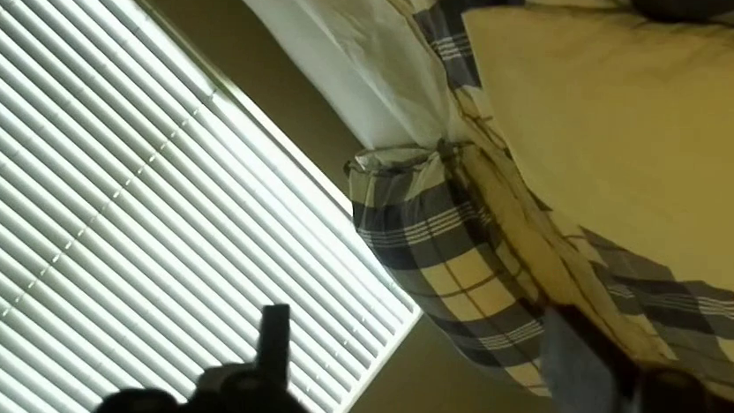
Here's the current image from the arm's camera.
The surface at [451, 198] vs the surface at [282, 202], which is nearer the lens?
=> The surface at [451, 198]
So how far away from us is the surface at [730, 230] in this picture, in centimetres? No need to be exact. Write numbers in words.
=> Eighty centimetres
what is distance between the surface at [15, 235] and the surface at [400, 357]
Use centimetres. No need to be exact. Write numbers in words.
=> One hundred two centimetres
Find the distance between the surface at [15, 235] and the camera. Use centimetres. No need to be exact. Write numbers in words.
=> One hundred thirty-eight centimetres
Give the depth of the surface at [400, 357] relative to the camera. Use centimetres. No need to be exact. Write numbers in words.
=> One hundred seventy-seven centimetres
How far from the camera would you say the surface at [421, 257] is, in centimetres? No need to be exact. Write numbers in words.
=> One hundred thirty-two centimetres
The surface at [282, 202] and the surface at [451, 198]: distance, in centimetres? No need to be exact. Write numbers in words.
=> Fifty centimetres
